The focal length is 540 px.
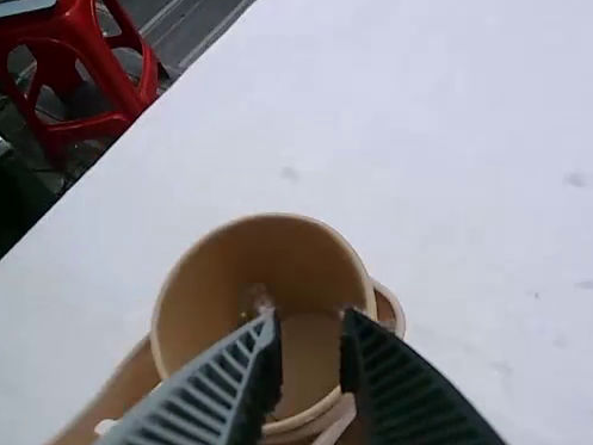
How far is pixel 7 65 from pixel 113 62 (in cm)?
22.1

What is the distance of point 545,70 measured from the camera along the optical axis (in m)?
0.435

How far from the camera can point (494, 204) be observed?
1.247 ft

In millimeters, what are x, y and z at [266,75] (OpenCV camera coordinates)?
(-27, -134, 496)

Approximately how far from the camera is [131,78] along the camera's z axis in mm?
1447

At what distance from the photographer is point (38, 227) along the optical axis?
1.479 ft

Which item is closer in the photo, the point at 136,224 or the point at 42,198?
the point at 136,224

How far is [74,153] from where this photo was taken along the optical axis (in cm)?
140.7

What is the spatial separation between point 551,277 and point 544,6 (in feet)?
0.875

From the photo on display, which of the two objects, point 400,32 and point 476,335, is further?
point 400,32

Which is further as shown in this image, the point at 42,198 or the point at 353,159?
the point at 42,198

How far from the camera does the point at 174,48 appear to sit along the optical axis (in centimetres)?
157.2

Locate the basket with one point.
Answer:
(76, 428)

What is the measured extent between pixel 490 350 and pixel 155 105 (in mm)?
356

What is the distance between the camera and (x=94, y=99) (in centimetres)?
144.9

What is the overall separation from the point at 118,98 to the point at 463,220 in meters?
1.078

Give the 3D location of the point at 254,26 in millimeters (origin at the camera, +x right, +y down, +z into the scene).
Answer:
(-41, -193, 535)

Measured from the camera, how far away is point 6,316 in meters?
0.411

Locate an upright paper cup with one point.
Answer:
(232, 285)
